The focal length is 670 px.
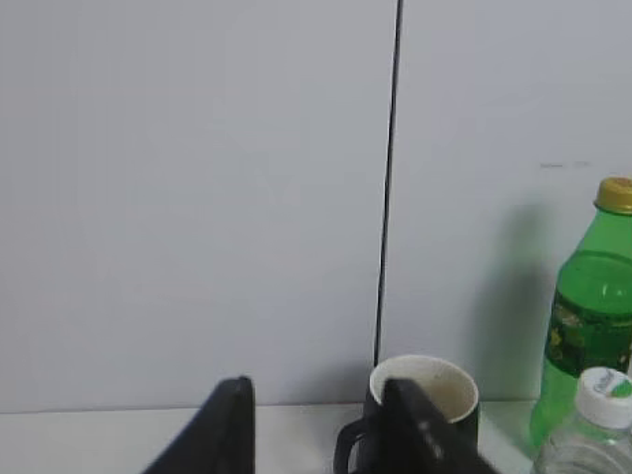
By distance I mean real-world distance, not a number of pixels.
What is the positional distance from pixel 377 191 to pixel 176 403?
0.876 feet

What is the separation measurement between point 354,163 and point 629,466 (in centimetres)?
27.8

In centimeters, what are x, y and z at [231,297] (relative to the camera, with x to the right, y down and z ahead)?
(-7.2, 5.1, 56.8)

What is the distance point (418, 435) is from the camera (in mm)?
95

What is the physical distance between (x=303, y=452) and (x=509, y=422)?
0.630 ft

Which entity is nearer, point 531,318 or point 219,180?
point 219,180

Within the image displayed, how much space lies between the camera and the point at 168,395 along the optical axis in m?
0.60

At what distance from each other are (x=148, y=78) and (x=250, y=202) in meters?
0.12

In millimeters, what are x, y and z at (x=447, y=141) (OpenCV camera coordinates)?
(102, -74, 528)

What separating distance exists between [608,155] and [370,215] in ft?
0.64

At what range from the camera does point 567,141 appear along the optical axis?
0.54 m

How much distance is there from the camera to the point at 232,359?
594 mm

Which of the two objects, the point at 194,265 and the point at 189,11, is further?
the point at 194,265

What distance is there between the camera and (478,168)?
540 millimetres

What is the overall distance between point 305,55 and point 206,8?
0.249 feet

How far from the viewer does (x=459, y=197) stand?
549 millimetres

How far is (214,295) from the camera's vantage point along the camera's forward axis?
0.57 metres

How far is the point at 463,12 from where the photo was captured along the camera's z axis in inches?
19.23

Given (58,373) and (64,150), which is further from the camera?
(58,373)

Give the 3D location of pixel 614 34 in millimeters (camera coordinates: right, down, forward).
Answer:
(220, -149, 507)

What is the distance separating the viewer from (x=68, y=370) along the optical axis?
0.58 m
